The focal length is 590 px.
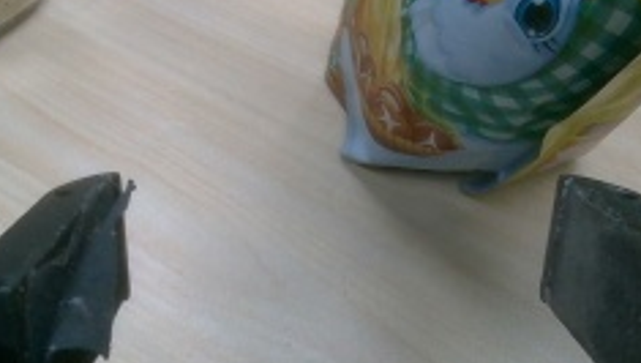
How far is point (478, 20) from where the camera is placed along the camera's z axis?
0.129 metres

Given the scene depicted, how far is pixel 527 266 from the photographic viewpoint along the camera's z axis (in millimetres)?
179

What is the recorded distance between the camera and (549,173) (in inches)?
7.77

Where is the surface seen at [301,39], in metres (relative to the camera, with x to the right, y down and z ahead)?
(-0.008, -0.054, 0.223)

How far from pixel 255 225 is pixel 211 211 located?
0.014 metres

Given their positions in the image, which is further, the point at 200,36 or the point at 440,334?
the point at 200,36

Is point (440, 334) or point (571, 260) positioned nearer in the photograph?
point (571, 260)

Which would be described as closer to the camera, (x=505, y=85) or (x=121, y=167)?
(x=505, y=85)

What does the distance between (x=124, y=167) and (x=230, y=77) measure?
51mm

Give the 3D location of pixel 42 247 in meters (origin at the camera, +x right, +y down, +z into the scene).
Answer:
(-0.034, 0.008, 0.070)

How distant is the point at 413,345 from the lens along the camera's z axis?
163 millimetres

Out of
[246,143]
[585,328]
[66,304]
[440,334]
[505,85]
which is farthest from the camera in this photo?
[246,143]

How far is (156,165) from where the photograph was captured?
0.189m

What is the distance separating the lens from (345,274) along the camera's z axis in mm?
173

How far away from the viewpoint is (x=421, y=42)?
5.72 inches

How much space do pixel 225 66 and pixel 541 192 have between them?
11.6 centimetres

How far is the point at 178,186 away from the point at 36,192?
44mm

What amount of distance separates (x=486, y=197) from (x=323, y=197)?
0.052 m

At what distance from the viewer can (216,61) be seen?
215 millimetres

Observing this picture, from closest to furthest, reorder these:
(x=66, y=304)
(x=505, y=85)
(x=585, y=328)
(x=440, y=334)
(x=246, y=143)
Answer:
(x=66, y=304) → (x=585, y=328) → (x=505, y=85) → (x=440, y=334) → (x=246, y=143)

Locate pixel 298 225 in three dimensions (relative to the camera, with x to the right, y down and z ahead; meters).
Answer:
(-0.007, 0.013, 0.181)

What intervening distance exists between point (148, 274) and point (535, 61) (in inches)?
4.54

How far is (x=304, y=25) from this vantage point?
227mm
